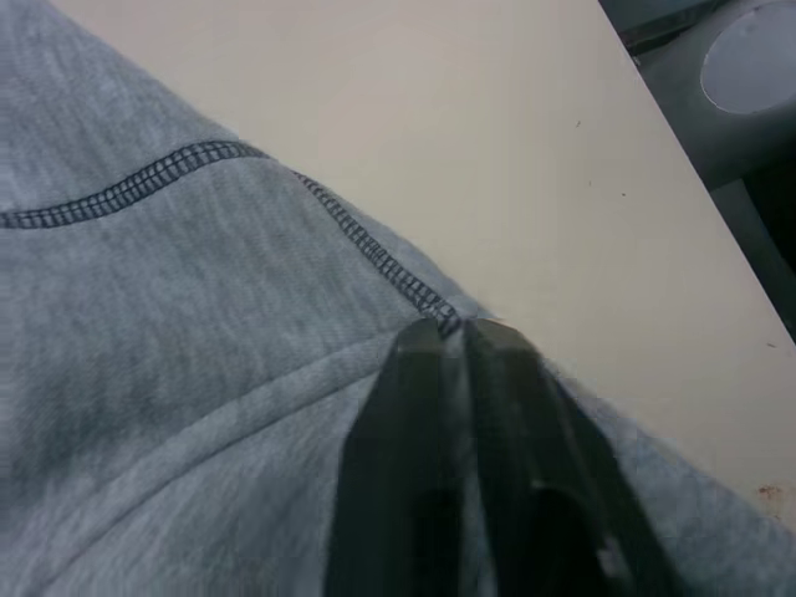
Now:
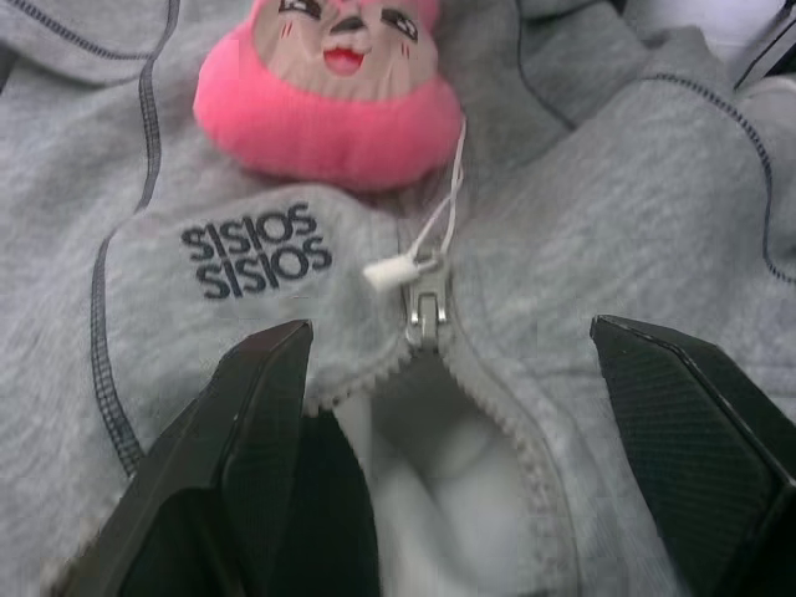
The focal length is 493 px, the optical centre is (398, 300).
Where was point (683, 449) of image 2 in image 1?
on the gripper
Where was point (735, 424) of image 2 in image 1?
on the gripper
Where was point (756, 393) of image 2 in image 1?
on the gripper
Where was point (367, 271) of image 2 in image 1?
moved
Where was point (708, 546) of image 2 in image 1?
on the gripper
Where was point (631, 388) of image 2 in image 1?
on the gripper
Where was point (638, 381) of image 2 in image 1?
on the gripper
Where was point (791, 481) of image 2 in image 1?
on the gripper
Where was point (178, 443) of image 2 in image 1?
on the gripper
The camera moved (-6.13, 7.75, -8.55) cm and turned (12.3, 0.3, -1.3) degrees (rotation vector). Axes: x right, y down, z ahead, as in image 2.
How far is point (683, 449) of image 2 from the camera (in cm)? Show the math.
In image 1: it moves with the camera, so can't triangulate
Depth ≈ 7.3 cm
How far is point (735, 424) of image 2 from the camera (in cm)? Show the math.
In image 1: it moves with the camera, so can't triangulate
Depth ≈ 6.3 cm
